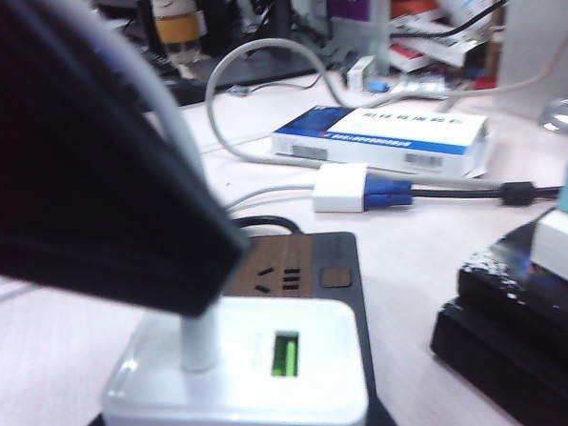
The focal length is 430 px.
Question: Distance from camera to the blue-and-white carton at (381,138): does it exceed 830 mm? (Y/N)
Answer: N

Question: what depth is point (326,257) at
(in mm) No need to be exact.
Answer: 237

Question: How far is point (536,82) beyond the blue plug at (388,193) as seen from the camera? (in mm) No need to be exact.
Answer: 113

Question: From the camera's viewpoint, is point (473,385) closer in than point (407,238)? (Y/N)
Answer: Y

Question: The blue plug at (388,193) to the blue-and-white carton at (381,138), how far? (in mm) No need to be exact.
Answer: 87

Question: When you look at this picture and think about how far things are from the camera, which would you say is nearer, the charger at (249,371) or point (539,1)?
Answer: charger at (249,371)

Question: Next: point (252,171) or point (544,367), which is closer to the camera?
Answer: point (544,367)

